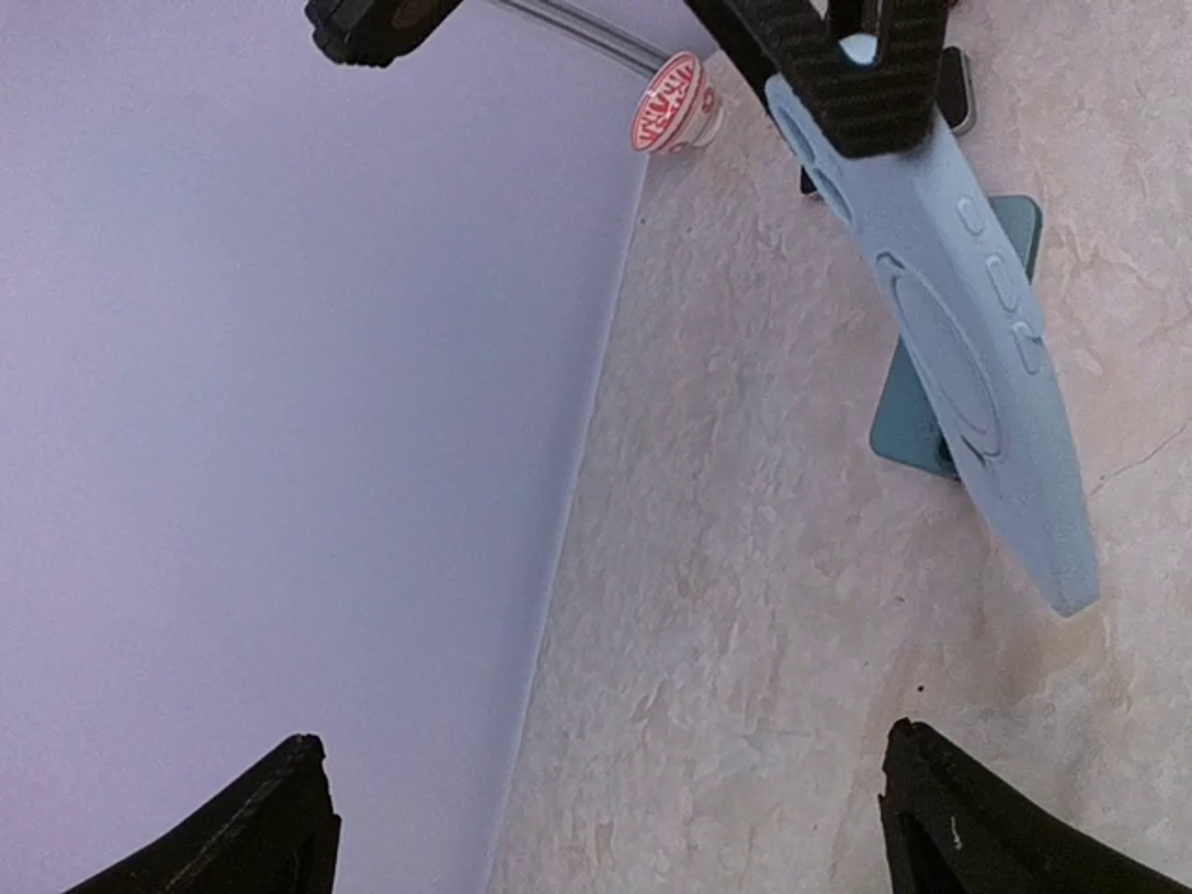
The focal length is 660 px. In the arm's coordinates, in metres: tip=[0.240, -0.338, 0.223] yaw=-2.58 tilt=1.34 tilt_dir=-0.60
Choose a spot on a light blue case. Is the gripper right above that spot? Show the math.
Light blue case: pixel (917, 213)
Going straight down, the gripper lands at: (1094, 747)
Error right in the picture: about 0.072 m (measured parallel to the ground, though from here the point appears left of the landing spot)
Error up in the picture: about 0.074 m
Picture right, in the arm's axes = (cos(yaw), sin(yaw)) = (cos(-2.58), sin(-2.58)) = (-0.846, -0.533)
Picture up, in the arm's axes = (-sin(yaw), cos(yaw)) = (0.533, -0.846)
Move = error right * picture right + error up * picture up = 0.072 * (-0.846, -0.533) + 0.074 * (0.533, -0.846) = (-0.021, -0.101) m
New position = tip + move = (0.240, -0.338) + (-0.021, -0.101) = (0.219, -0.439) m
Length of the move = sqrt((-0.021)^2 + (-0.101)^2) = 0.103 m
Lined up (within 0.02 m)? 0.103 >= 0.02, so no
